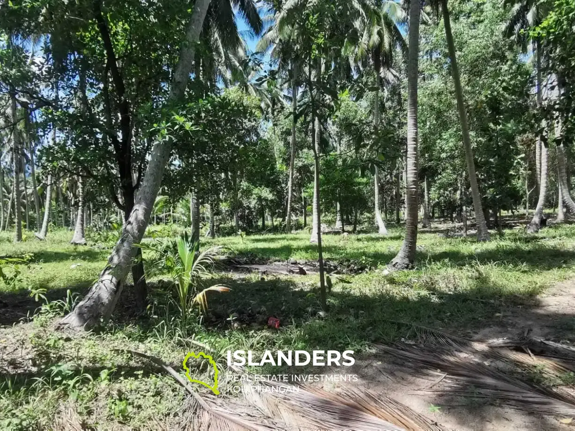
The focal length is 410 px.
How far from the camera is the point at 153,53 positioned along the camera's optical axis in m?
6.46

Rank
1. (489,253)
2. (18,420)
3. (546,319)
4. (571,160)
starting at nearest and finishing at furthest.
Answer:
1. (18,420)
2. (546,319)
3. (489,253)
4. (571,160)

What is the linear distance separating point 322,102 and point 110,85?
3583 mm

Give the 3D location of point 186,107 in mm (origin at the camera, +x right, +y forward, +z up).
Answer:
(-1271, 5083, 1358)

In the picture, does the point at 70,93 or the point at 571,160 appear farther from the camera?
the point at 571,160

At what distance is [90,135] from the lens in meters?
5.97

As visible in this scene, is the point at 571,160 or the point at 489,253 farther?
the point at 571,160

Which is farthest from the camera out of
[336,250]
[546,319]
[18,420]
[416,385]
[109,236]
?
[336,250]

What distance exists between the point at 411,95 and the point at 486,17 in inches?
417

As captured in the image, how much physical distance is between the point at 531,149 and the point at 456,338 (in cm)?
2161

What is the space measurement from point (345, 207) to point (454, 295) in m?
18.5

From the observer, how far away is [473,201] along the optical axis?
45.1 feet

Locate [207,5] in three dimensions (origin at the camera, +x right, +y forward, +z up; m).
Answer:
(-1.29, 6.54, 3.37)

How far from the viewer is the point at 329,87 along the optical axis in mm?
5089

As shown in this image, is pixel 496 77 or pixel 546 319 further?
pixel 496 77

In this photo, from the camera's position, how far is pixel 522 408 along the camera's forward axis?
3198 millimetres

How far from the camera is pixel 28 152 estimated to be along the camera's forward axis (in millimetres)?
8676

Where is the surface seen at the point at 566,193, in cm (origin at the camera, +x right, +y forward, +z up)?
(1065, 1636, 85)

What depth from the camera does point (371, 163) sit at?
16.9ft

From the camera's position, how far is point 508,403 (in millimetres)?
3275

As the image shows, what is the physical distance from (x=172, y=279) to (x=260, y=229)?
2975cm

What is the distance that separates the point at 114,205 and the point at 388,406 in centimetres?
627

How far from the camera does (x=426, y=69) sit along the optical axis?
18.5 m
